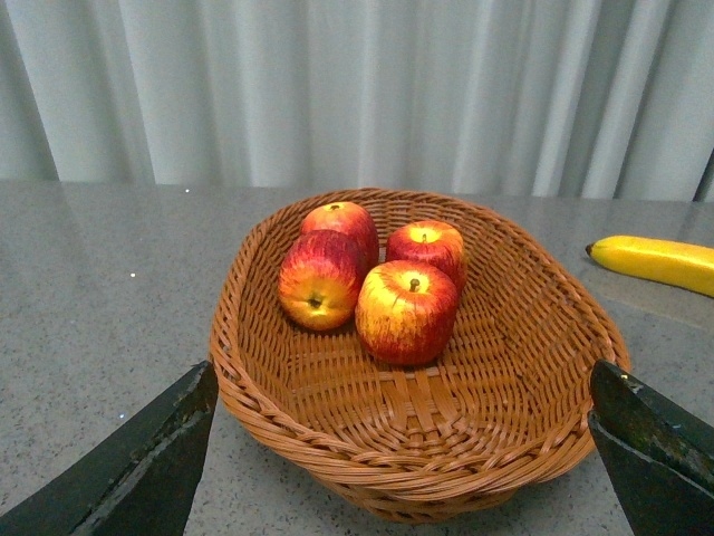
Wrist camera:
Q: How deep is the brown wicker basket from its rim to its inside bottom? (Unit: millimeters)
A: 57
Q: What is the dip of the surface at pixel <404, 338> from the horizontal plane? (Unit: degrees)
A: 88
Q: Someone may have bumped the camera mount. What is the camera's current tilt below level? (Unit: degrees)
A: 28
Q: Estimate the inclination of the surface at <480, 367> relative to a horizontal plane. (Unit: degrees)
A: 2
